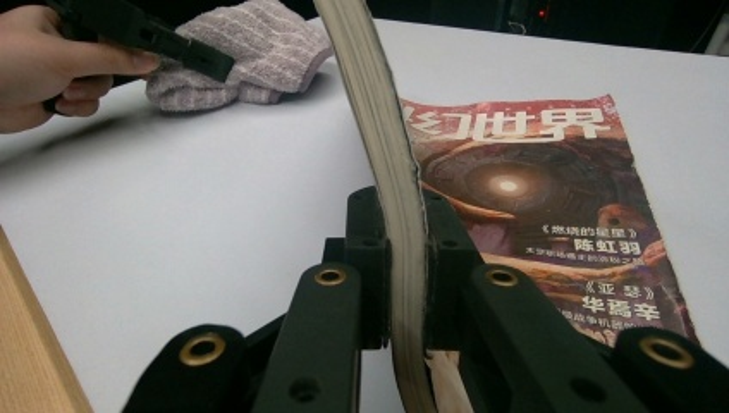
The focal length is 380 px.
> Looking at this photo, what's the depth of the point at <98, 339>, in cm? Round it. Tell me briefly.
Looks like 17 centimeters.
> From where this photo was taken, how far away is the point at <79, 100>, in cm? Round it. Tell me briefly.
Approximately 30 centimeters.
> Which one is more distant from the lens: the point at <90, 382> or the point at <652, 83>? Answer in a sentence.
The point at <652, 83> lies farther out.
